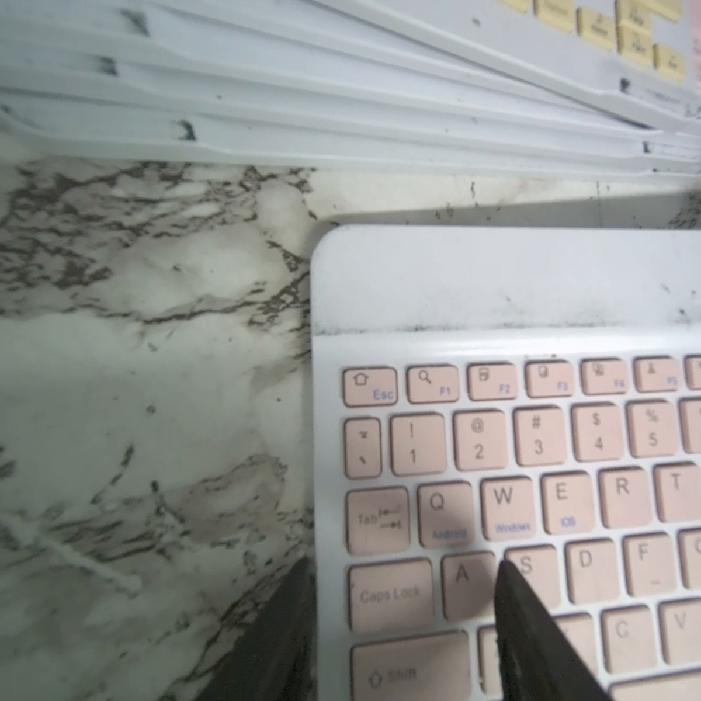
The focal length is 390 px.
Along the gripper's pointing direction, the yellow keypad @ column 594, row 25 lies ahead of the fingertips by 8.1 cm.
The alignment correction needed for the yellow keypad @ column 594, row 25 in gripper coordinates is 5.7 cm to the right and 11.7 cm up.
